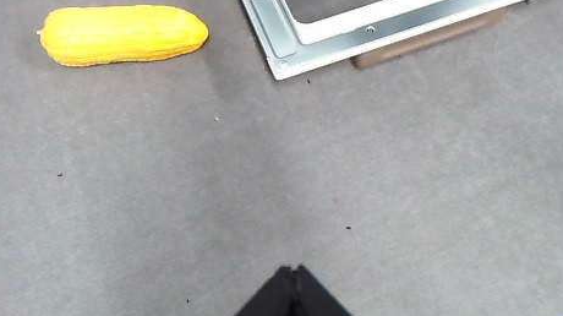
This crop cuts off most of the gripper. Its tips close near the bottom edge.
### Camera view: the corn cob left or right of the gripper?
left

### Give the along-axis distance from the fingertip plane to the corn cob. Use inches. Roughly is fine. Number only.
14

